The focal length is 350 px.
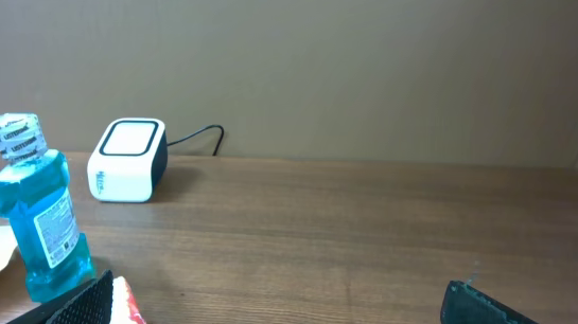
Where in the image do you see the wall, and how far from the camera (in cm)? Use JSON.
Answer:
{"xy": [365, 66], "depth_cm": 57.3}

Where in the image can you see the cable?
[193,135]

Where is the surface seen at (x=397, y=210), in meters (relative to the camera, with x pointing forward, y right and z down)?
(0.484, 0.150, 0.068)

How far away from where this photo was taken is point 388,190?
538mm

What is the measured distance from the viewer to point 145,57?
0.572 m

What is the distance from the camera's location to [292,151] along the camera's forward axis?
0.638 metres

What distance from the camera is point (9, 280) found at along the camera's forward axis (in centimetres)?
33.4

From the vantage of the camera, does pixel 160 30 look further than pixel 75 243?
Yes

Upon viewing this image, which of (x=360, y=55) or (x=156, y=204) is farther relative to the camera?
(x=360, y=55)

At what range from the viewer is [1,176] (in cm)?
26.2

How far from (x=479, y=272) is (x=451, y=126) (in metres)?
0.311

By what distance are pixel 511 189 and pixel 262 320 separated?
0.461m

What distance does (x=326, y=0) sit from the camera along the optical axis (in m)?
0.533

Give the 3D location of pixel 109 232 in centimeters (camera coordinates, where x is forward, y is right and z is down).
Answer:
(41.4, -22.2, 8.7)

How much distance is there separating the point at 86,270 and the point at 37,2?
0.462 m

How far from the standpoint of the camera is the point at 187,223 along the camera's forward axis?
0.436 meters

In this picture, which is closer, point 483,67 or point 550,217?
point 550,217

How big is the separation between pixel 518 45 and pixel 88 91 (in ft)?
2.362

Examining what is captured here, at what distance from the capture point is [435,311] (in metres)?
0.323

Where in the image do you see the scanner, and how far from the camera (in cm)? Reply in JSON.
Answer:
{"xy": [129, 160], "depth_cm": 46.5}
